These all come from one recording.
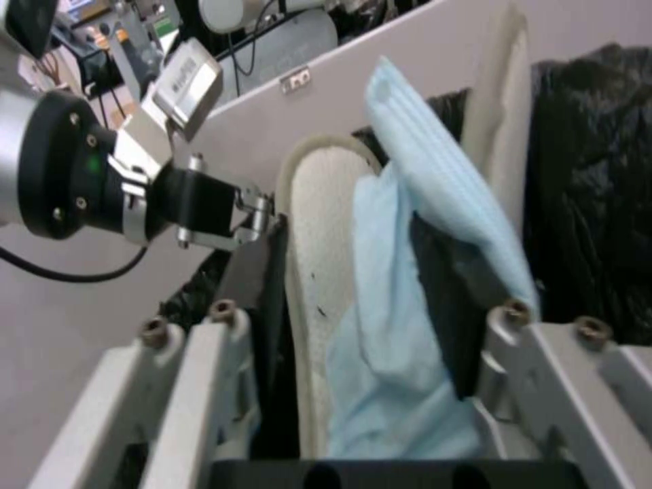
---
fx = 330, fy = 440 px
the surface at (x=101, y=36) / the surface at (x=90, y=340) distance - 235.5 cm
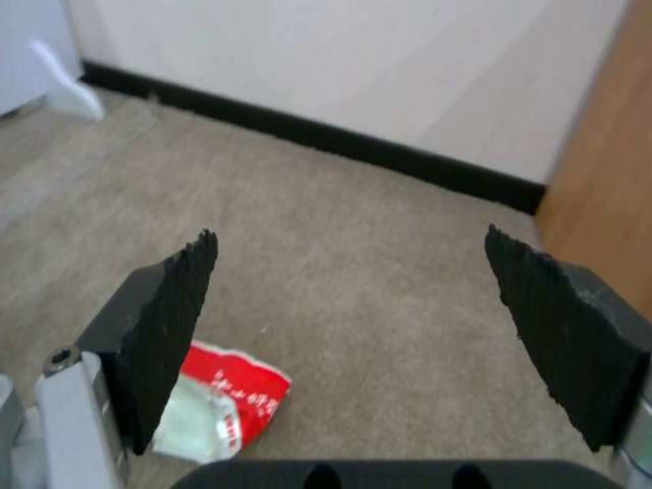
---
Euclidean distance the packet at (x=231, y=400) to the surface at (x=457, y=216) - 51.3 cm
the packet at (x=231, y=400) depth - 33.0 cm
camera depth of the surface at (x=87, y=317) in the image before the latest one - 50.5 cm
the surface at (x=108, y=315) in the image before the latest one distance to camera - 51.1 cm
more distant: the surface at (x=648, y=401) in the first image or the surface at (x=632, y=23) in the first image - The surface at (x=632, y=23) in the first image
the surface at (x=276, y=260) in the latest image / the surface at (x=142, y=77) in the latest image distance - 56.7 cm
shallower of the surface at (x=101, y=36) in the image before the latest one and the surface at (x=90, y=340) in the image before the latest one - The surface at (x=90, y=340) in the image before the latest one
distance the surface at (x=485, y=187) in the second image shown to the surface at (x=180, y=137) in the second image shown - 67.2 cm
